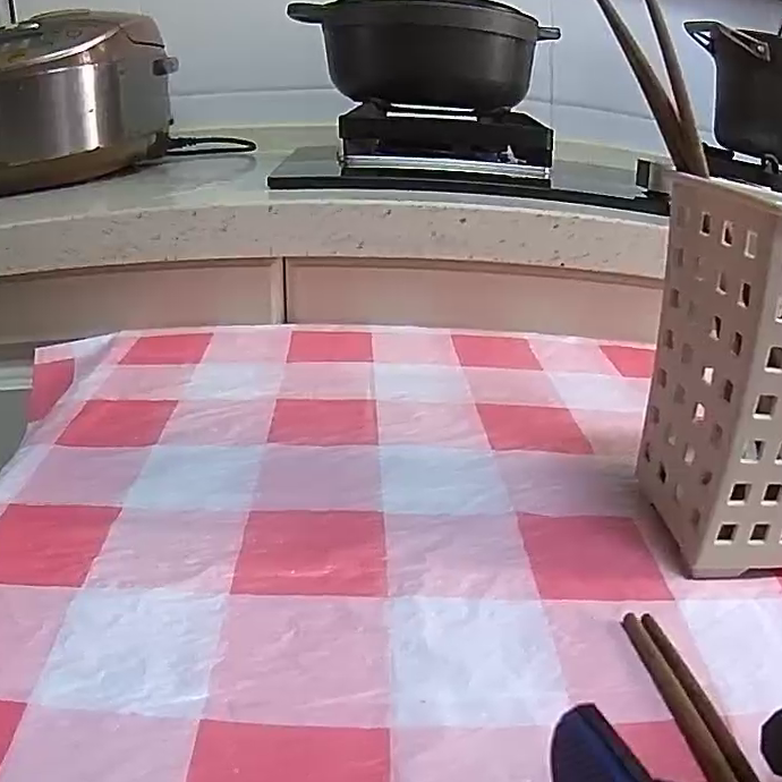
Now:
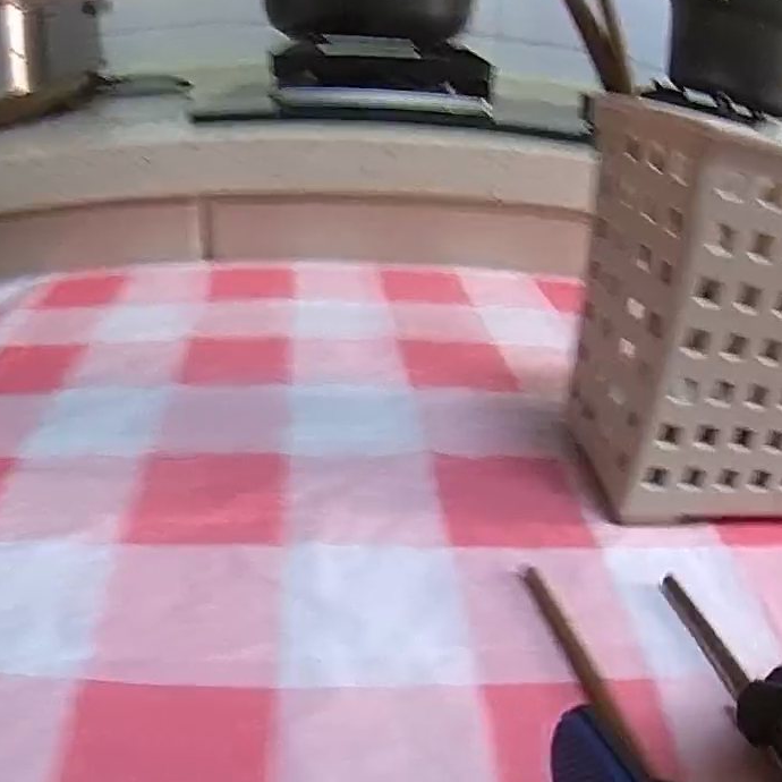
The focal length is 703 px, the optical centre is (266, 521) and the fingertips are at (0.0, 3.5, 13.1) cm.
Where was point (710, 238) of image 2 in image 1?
[776, 310]
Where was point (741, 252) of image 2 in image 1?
out of view
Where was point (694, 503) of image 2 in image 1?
[760, 557]
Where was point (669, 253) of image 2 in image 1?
[739, 324]
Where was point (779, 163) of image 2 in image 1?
out of view
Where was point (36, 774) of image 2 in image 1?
out of view
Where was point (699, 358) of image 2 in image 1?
[766, 421]
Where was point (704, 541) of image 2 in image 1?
[768, 592]
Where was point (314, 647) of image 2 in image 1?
[421, 691]
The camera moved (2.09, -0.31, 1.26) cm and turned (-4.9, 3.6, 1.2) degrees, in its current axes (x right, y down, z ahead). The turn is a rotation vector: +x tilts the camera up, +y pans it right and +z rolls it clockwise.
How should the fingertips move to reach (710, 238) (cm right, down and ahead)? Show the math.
Match in image 1: (776, 310)
Lens distortion: too large to triangulate
Depth by eye ≈ 16.7 cm
Right of the camera ≈ 13.3 cm
Down from the camera ≈ -8.5 cm
From the fingertips = (right, down, depth) - fingertips = (13.3, -8.5, 16.7) - (0.0, 3.5, 13.1) = (13.3, -12.0, 3.6) cm
Would closing now pinch that exact spot? no
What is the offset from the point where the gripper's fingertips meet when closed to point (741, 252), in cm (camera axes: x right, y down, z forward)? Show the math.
Match in image 1: out of view, so can't triangulate
Depth by eye ≈ 16.8 cm
Right of the camera ≈ 14.7 cm
Down from the camera ≈ -8.3 cm
From the fingertips = (right, down, depth) - fingertips = (14.7, -8.3, 16.8) - (0.0, 3.5, 13.1) = (14.7, -11.8, 3.7) cm
Would closing now pinch that exact spot? no
